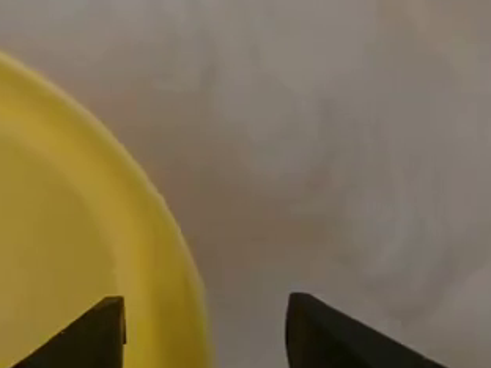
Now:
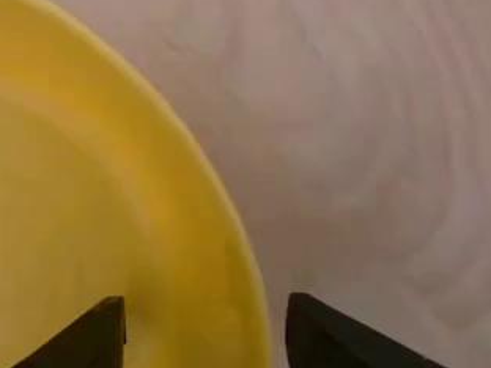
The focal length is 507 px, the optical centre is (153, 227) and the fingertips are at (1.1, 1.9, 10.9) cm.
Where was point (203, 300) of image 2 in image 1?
[172, 304]
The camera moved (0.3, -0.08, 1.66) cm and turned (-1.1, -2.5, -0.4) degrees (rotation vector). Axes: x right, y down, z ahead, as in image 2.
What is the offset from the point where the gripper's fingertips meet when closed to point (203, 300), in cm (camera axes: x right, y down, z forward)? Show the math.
In image 1: (172, 304)
Lens distortion: small
Corrected for the turn = (172, 304) rotated by (1.1, 2.5, 0.4) degrees = (194, 294)
Shift in x = 194 − 203 = -9 px, too small to triangulate
Depth by eye ≈ 10.7 cm
Right of the camera = (x − centre x) × depth ÷ focal length = (203 − 153) × 10.7 ÷ 507 = 1.1 cm
Down from the camera = (y − centre y) × depth ÷ focal length = (300 − 227) × 10.7 ÷ 507 = 1.5 cm
From the fingertips = (right, down, depth) − fingertips = (1.1, 1.5, 10.7) − (1.1, 1.9, 10.9) = (0.0, -0.4, -0.2) cm
Would the fingertips close on that exact spot? yes
